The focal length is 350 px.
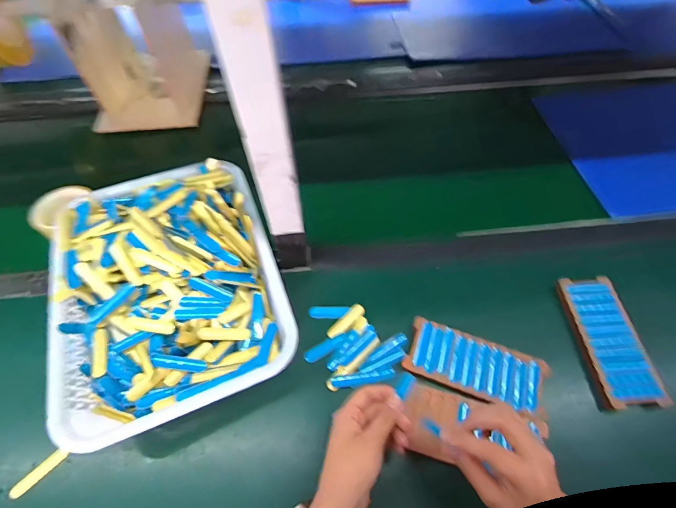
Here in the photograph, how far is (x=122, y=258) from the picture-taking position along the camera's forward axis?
46.1 centimetres

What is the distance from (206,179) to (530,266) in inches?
19.68

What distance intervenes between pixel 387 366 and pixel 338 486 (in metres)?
0.166

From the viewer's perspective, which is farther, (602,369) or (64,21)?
(64,21)

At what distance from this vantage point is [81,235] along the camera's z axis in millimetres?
480

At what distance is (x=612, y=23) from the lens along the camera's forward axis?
0.847 meters

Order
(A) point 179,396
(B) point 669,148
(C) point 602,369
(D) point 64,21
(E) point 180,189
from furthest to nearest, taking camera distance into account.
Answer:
(B) point 669,148 → (D) point 64,21 → (E) point 180,189 → (C) point 602,369 → (A) point 179,396

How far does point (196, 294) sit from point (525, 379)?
432 millimetres

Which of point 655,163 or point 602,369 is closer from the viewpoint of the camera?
point 602,369

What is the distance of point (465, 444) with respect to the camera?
29.6 centimetres

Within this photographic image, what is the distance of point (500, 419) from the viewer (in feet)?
0.963

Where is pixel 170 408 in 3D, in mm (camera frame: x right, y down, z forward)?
(-183, 168, 380)

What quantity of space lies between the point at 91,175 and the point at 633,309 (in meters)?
1.250

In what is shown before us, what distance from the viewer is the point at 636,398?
16.33 inches

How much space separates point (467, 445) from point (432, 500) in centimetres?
13.4

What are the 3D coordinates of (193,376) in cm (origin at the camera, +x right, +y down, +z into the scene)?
(-16.7, 14.2, 40.4)

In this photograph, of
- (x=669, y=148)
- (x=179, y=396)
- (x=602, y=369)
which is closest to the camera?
(x=179, y=396)

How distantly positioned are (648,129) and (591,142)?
0.685 ft

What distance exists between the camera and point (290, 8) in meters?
1.019

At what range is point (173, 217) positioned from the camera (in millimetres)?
492

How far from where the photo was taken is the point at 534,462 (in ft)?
0.904

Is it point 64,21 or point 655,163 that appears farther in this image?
point 655,163

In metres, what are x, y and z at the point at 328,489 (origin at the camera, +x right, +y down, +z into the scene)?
(-0.009, 0.216, 0.316)
